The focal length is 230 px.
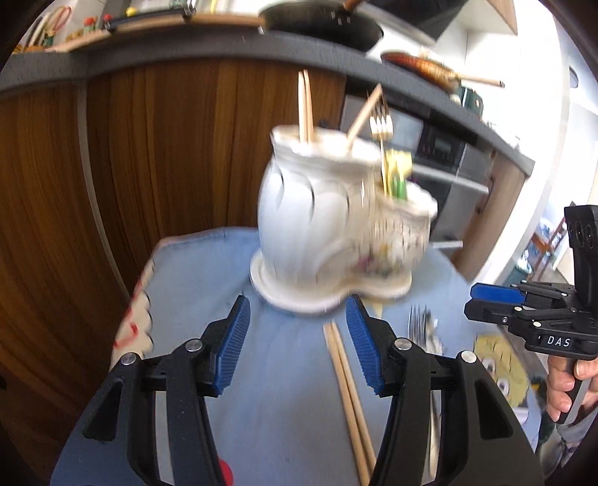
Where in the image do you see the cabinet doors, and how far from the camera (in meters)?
(149, 149), 0.305 meters

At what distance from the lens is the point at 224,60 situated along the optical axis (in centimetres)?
25.5

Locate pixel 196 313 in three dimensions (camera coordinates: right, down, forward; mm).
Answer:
(-89, 61, 185)

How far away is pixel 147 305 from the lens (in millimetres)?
178

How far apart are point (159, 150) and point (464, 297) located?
530 millimetres

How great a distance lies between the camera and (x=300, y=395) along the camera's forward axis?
0.483ft

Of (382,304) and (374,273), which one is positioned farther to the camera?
(382,304)

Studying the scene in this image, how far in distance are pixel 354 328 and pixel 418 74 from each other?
827mm

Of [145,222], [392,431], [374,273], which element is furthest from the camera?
[145,222]

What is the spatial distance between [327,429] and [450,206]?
2.249ft

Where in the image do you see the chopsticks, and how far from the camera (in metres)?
[349,396], 0.149 metres

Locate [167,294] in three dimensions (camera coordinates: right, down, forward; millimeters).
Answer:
(-123, 47, 192)

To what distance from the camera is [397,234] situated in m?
0.18

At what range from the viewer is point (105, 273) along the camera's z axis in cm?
36.7

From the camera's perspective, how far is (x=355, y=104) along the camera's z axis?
0.35m

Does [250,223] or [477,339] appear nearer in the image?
[477,339]

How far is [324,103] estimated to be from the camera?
33.9 cm

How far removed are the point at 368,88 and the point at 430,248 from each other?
319 mm

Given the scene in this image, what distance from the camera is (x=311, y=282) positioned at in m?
0.18
